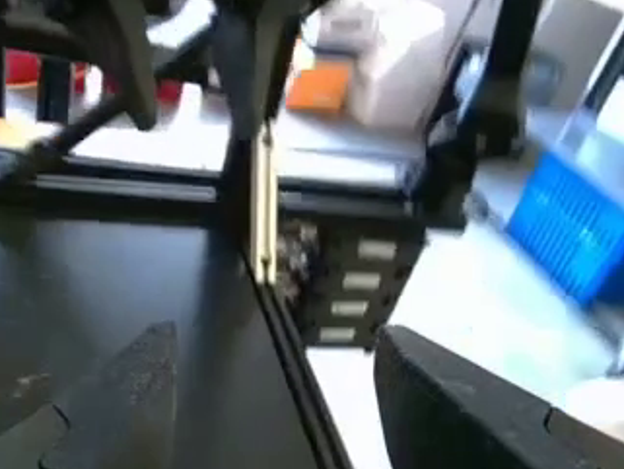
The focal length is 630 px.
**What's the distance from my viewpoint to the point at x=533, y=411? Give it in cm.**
7.6 centimeters

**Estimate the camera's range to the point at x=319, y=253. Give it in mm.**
709 millimeters

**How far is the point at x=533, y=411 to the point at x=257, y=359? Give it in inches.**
16.6 inches

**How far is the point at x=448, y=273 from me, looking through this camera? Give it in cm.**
242.3 centimeters

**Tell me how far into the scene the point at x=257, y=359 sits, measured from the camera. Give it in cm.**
48.4 centimeters

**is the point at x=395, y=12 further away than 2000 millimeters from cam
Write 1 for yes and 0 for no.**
1

